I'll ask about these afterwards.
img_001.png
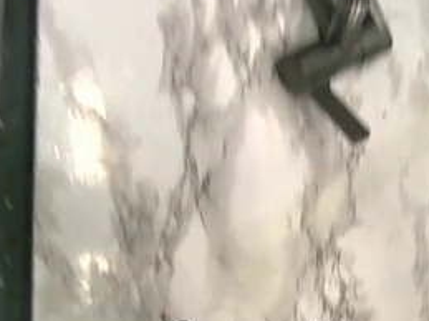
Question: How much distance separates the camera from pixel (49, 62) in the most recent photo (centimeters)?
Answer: 39.1 cm.

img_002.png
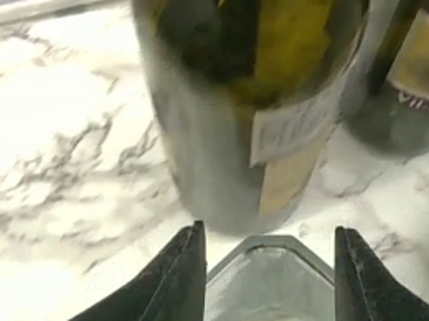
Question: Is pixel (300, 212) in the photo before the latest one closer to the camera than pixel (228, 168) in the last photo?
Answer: No.

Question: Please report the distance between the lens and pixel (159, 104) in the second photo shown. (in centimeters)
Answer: 23.6 cm.

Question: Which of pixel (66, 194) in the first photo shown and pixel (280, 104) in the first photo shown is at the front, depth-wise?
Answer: Pixel (66, 194) in the first photo shown.

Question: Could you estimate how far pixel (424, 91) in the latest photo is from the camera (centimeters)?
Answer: 28.8 cm.

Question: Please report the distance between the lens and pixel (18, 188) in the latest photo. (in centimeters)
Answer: 37.4 cm.

